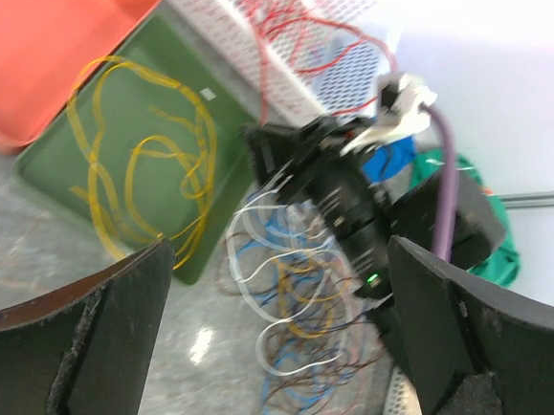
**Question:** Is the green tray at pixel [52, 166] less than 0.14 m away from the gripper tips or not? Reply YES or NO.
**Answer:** NO.

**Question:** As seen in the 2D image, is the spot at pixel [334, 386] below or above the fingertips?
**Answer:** Below.

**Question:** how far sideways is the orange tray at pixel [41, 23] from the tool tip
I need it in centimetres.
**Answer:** 21.8 to the left

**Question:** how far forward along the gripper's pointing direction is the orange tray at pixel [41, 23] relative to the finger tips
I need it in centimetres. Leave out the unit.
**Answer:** 25.9

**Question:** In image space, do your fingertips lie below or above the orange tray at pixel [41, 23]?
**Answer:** Below.

